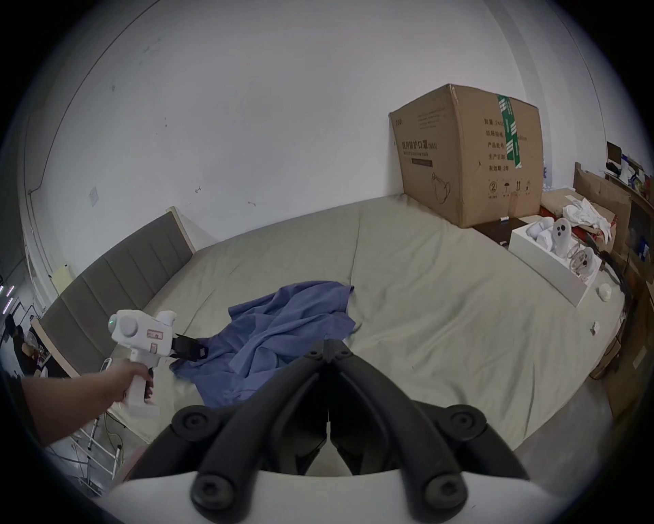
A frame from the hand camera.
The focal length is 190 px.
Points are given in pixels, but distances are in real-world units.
The direct distance between the spot at pixel (440, 338) and the spot at pixel (397, 355) works out to 83 mm.
By my estimate, the spot at pixel (440, 338) is 283 mm from the camera.
Looking at the spot at pixel (397, 355) and the spot at pixel (370, 380), the one further back is the spot at pixel (397, 355).
The spot at pixel (414, 284) sits 415 mm from the camera.
The distance between the camera and the spot at pixel (300, 180) comes out to 1057 mm.
The estimated depth of the spot at pixel (342, 160) from the camera is 1005 mm.
